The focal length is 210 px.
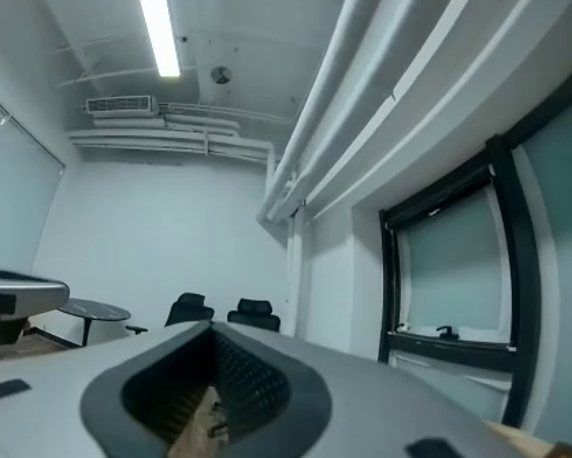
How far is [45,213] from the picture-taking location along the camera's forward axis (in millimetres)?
1420

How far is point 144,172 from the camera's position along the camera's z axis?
2.26 metres

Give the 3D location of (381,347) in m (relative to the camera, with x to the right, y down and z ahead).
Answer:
(0.692, 0.799, 1.347)

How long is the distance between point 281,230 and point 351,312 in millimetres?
1441

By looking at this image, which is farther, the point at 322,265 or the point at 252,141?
the point at 252,141

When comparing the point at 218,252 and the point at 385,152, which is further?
the point at 218,252

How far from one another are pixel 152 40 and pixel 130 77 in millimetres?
1250

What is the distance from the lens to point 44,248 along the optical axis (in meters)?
1.46

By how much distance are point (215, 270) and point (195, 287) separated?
31.0 centimetres

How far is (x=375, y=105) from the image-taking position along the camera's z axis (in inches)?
36.11

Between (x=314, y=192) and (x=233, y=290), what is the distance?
1.36 m

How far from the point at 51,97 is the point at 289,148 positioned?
293.2cm

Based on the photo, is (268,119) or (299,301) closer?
(299,301)

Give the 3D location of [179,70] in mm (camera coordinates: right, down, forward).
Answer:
(-809, -1386, 1326)

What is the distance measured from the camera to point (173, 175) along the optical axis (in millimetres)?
2374

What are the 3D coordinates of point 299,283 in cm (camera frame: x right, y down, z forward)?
(13.3, 51.2, 196.2)

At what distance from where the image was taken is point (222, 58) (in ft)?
5.50

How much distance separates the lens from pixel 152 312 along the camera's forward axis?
1860mm

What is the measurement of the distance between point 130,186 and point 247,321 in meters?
2.23

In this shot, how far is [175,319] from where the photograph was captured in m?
1.77

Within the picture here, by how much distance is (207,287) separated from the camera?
83.84 inches
